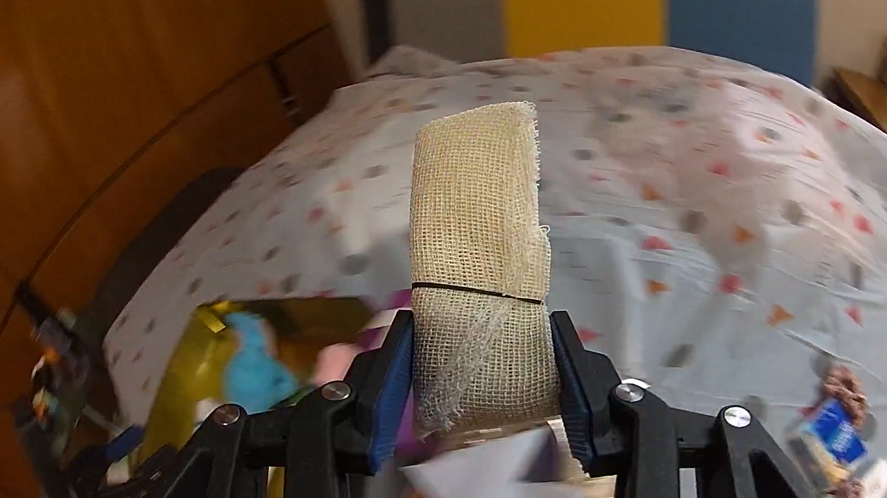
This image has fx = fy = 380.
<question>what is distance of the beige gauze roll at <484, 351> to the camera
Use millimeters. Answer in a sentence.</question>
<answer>The distance from the camera to the beige gauze roll at <484, 351> is 104 millimeters.</answer>
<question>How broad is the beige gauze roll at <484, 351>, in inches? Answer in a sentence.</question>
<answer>The real width of the beige gauze roll at <484, 351> is roughly 1.8 inches.</answer>
